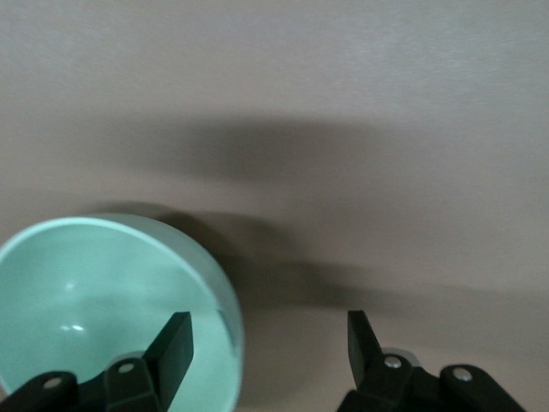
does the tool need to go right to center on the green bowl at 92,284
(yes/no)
No
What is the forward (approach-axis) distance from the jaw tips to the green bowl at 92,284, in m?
0.049
